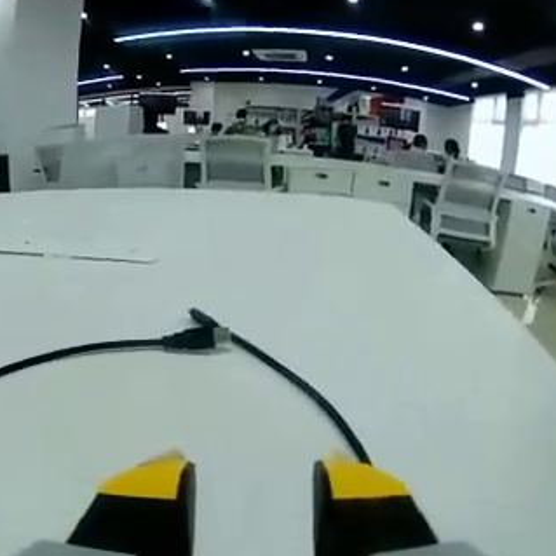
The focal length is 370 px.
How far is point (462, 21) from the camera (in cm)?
320.0
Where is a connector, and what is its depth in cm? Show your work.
Location: (197, 337)
Edges: (162, 339), (229, 339)
Apparent size = 229 − 162 = 67 px
Actual size ≈ 5.3 cm
Depth = focal length × actual size / apparent size = 370 × 5.3 / 67 = 29.3 cm
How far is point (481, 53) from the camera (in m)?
3.90
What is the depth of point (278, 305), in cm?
37.3
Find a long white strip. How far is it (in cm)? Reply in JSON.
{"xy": [201, 30], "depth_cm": 441.0}
